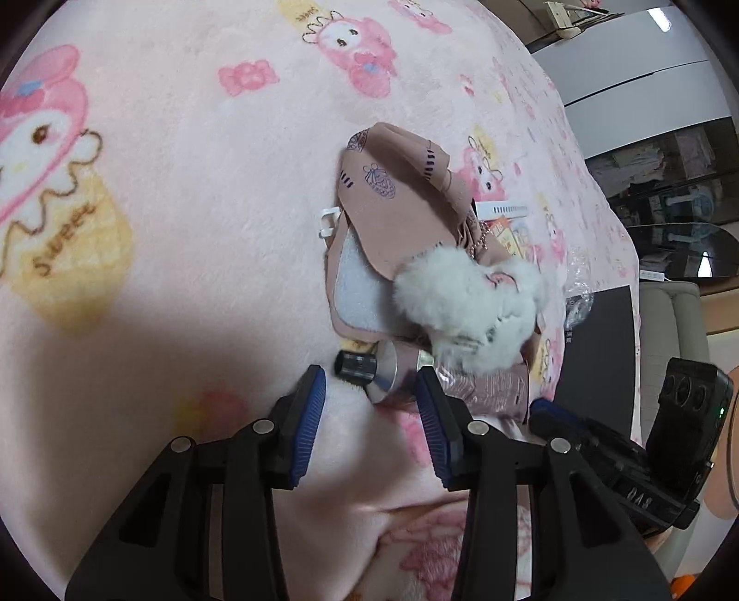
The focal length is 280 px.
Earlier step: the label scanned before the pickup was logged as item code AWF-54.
How far is pixel x=193, y=151 from where the picture was taken? Don't use digits. seven centimetres
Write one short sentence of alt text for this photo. A robot gripper reaches toward a small pile of items on pink cartoon-print bedding.
In this picture, how far from the camera is pixel x=455, y=217? Don't use digits. fourteen centimetres
Estimate depth: the pink tube located at x=407, y=375. Don't use digits. eleven centimetres
How far away from the viewer does pixel x=361, y=292 sit? Don't use digits. twelve centimetres
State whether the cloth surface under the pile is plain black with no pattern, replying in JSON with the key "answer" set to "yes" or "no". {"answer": "no"}
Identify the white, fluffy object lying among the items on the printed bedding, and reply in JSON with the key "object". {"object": "plush toy"}
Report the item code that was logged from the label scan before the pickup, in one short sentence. The logged item code was AWF-54.
